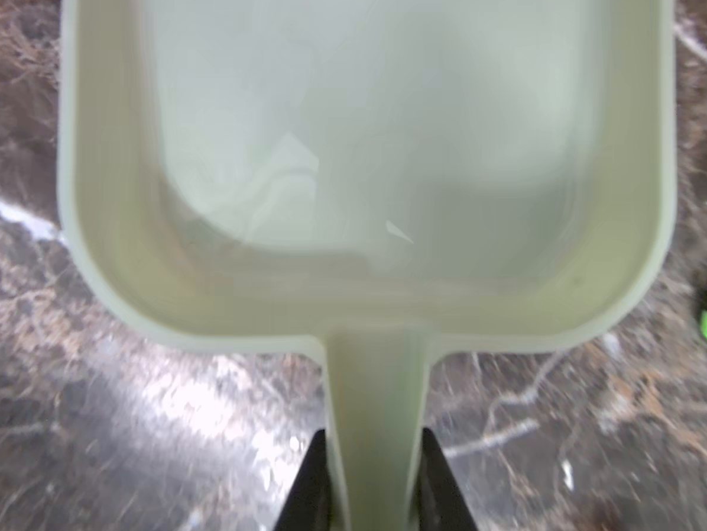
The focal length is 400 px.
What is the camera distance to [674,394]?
157 mm

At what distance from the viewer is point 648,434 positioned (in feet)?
0.519

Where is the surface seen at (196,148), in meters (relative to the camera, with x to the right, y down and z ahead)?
(-0.039, -0.028, 0.101)

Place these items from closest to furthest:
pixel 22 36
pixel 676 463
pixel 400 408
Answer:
pixel 400 408, pixel 22 36, pixel 676 463

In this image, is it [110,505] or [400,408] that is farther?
[110,505]

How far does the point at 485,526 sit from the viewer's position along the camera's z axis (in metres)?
0.156

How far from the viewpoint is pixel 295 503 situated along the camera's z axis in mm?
77

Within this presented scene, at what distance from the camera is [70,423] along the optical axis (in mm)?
143

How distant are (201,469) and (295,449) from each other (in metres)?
0.032

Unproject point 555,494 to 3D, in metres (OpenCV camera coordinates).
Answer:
(0.078, 0.081, 0.157)

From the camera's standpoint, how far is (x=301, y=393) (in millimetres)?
147

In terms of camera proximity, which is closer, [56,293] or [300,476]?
[300,476]

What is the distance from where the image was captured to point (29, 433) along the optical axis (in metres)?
0.142

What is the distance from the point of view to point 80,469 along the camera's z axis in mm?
145

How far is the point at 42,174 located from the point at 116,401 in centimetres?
7.4

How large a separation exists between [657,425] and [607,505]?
0.114ft

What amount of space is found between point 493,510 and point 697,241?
126mm
